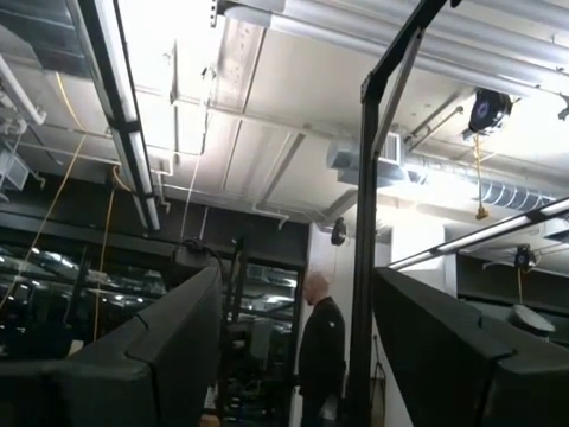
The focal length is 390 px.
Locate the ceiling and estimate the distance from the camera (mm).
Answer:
(282, 131), 3545 mm

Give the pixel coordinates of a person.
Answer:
[323,344]

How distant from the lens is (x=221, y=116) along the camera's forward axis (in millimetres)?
3437

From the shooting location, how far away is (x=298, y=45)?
2.617m

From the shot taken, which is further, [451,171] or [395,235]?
[395,235]

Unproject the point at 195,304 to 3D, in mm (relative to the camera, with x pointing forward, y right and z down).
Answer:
(79, -19, 19)

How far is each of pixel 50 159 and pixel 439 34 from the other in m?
4.369

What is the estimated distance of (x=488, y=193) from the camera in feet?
11.629

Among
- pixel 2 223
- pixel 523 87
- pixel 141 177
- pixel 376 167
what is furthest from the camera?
pixel 2 223

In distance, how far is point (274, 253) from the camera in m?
5.293

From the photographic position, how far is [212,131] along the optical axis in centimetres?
364.9

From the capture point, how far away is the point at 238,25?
250.2cm

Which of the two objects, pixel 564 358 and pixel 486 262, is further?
pixel 486 262

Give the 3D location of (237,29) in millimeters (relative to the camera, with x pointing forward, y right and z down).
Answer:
(2524, -313, -1216)

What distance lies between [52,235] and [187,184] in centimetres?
179.3

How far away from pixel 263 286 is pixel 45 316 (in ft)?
8.569

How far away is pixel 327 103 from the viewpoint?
313.6cm

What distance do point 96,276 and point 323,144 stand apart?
3103 millimetres

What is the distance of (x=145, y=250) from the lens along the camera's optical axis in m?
4.795
